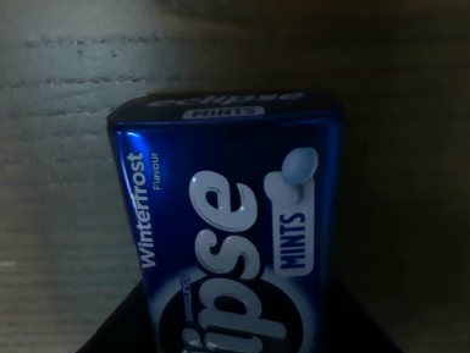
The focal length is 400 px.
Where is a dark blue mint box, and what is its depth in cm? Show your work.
Position in the image: (226, 156)
Endpoints: (132, 231), (331, 231)
Apparent size = 331 - 132 = 199 px
Real size: about 3.5 cm
Depth = focal length * real size / apparent size = 400 * 3.5 / 199 = 7.0 cm
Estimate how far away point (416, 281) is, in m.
0.103
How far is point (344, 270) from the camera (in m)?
0.101
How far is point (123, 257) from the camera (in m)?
0.103
